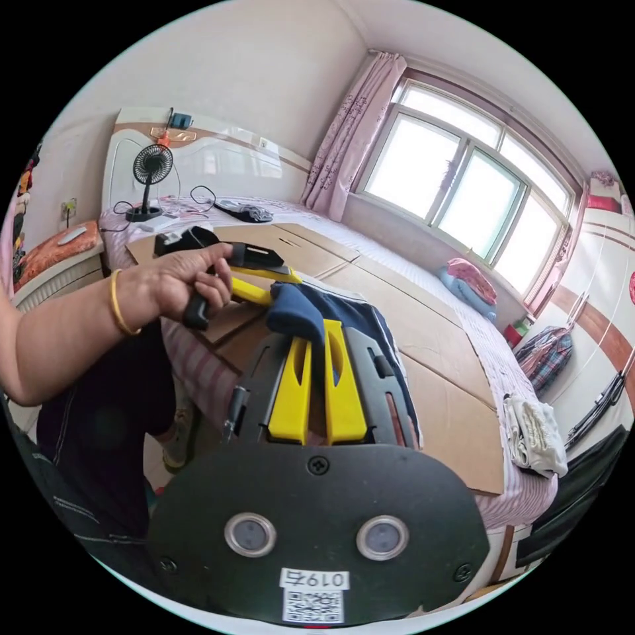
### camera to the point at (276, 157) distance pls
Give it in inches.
53.1 inches.

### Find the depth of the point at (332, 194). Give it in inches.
76.3 inches.

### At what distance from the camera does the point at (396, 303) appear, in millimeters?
668 millimeters.

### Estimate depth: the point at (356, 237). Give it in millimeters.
1732 millimeters.

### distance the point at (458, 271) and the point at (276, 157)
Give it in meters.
2.118 meters.

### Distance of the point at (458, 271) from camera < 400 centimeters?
Yep.

